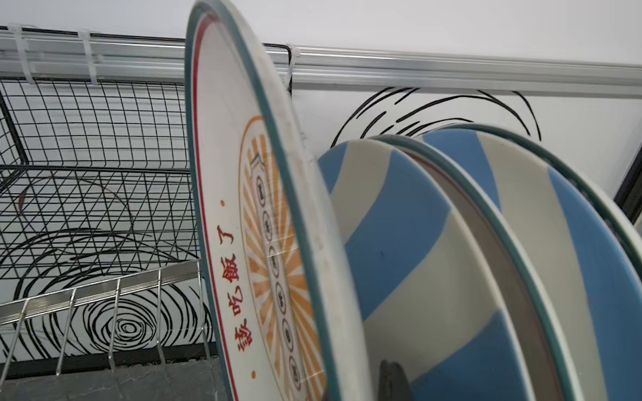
Next: the point at 551,221 or the point at 156,324, which is closer to the camera?
the point at 551,221
Using depth, how far is the point at 302,211 from the point at 551,221, in mm?
~106 mm
Find the difference in distance from the camera, the point at 107,71 versus the point at 302,211. Use mm.
~292 mm
